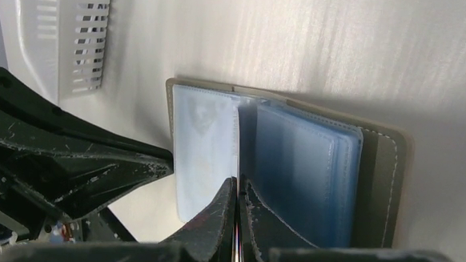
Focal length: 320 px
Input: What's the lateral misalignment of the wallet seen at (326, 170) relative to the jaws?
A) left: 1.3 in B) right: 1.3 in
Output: B) right: 1.3 in
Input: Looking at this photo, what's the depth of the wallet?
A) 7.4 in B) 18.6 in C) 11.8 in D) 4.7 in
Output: D) 4.7 in
